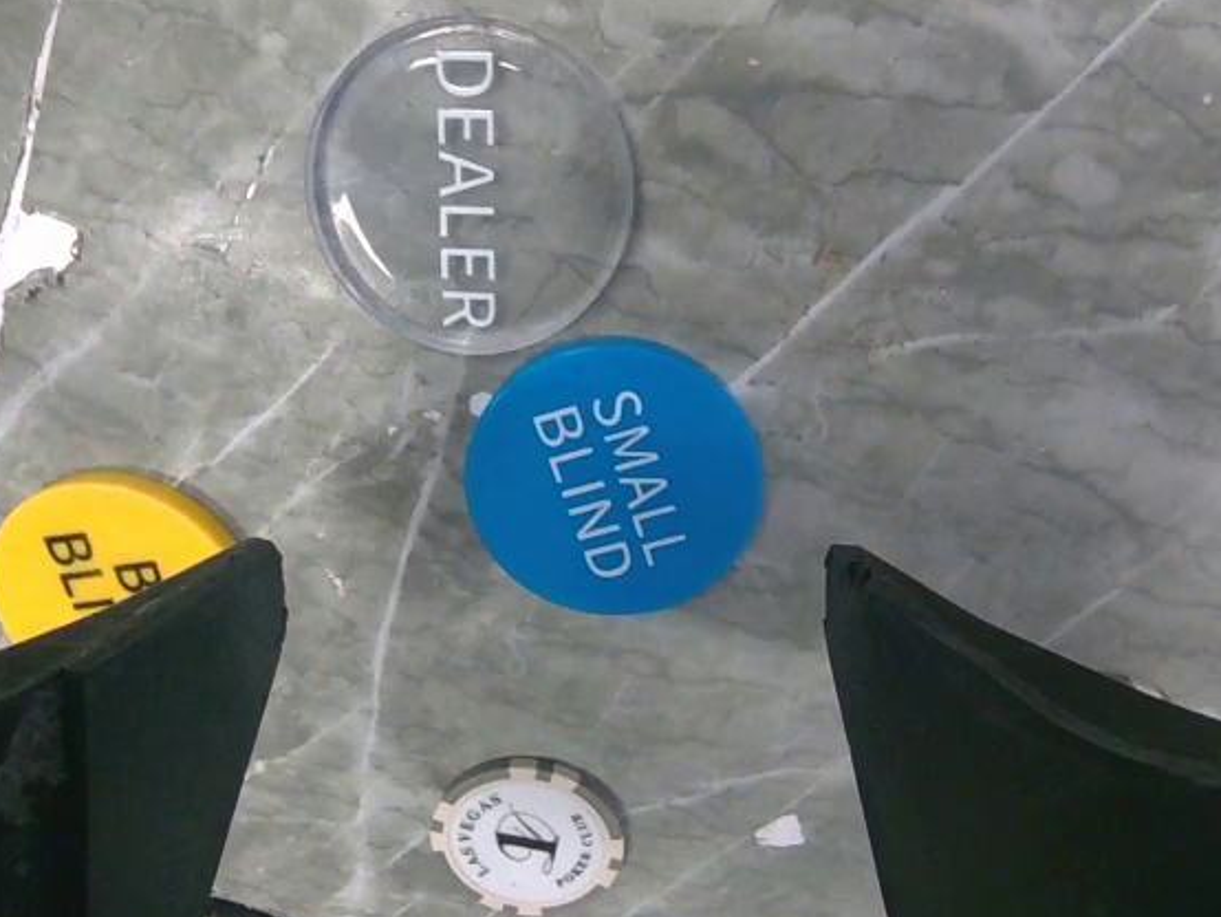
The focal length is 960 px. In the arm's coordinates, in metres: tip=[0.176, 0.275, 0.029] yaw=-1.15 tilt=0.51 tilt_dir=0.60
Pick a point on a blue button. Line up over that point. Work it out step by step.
Blue button: at (611, 455)
Spot straight below the gripper: (562, 517)
Error right in the image ≈ 0.008 m
Error up in the image ≈ 0.012 m
Image right, in the arm's axes = (cos(yaw), sin(yaw)) = (cos(-1.15), sin(-1.15)) = (0.408, -0.913)
Image up, in the arm's axes = (-sin(yaw), cos(yaw)) = (0.913, 0.408)
Move = error right × image right + error up × image up = 0.008 × (0.408, -0.913) + 0.012 × (0.913, 0.408) = (0.014, -0.002) m
New position = tip + move = (0.176, 0.275) + (0.014, -0.002) = (0.190, 0.273) m
Distance to move = √(0.014² + (-0.002)²) = 0.014 m
Lined up before moving (within 0.02 m)? 0.014 < 0.02, so yes
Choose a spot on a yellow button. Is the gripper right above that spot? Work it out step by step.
Yellow button: at (111, 532)
Spot straight below the gripper: (562, 517)
Error right in the image ≈ -0.082 m
Error up in the image ≈ -0.006 m
Image right, in the arm's axes = (cos(yaw), sin(yaw)) = (cos(-1.15), sin(-1.15)) = (0.408, -0.913)
Image up, in the arm's axes = (-sin(yaw), cos(yaw)) = (0.913, 0.408)
Move = error right × image right + error up × image up = -0.082 × (0.408, -0.913) + (-0.006) × (0.913, 0.408) = (-0.039, 0.072) m
New position = tip + move = (0.176, 0.275) + (-0.039, 0.072) = (0.137, 0.347) m
Distance to move = √((-0.039)² + 0.072²) = 0.082 m
Lined up (within 0.02 m)? 0.082 ≥ 0.02, so no
